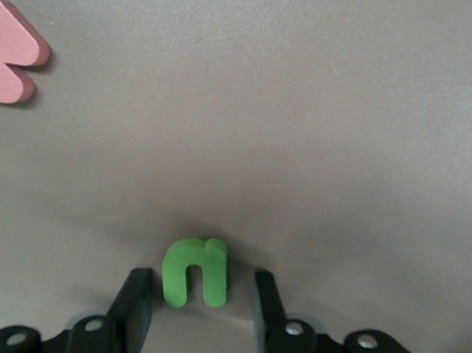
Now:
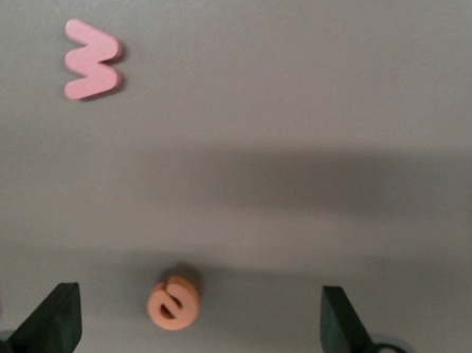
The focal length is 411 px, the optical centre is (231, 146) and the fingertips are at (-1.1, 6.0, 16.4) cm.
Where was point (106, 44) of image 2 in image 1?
[25, 45]
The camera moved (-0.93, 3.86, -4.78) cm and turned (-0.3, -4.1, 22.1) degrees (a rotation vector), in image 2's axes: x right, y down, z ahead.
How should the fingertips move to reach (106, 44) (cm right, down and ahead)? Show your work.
In image 1: (25, 45)
Lens distortion: small
Corrected for the turn = (25, 45) rotated by (0.3, 4.1, -22.1) degrees = (38, 123)
Parallax in y = 123 - 44 = 79 px
Pixels from centre = 123 - 146 = -23 px
Depth = (focal length * move down - pixels from centre * move ahead) / parallax = (411 * 3.86 - (-23) * (-4.78)) / 79 = (1586.46 - 109.94) / 79 = 1476.52 / 79 = 18.7 cm
Right of the camera = (x - centre x) * depth / focal length = (106 - 231) * 18.7 / 411 = -5.7 cm
Down from the camera = (y - centre y) * depth / focal length = (44 - 146) * 18.7 / 411 = -4.6 cm
From the fingertips = (right, down, depth) - fingertips = (-5.7, -4.6, 18.7) - (-1.1, 6.0, 16.4) = (-4.6, -10.6, 2.3) cm
Between the fingers? no
